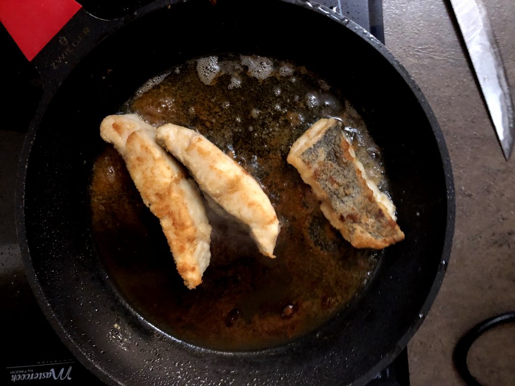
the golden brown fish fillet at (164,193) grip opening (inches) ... 1.4
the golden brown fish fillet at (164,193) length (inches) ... 5.1
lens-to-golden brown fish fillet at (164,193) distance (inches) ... 14.0
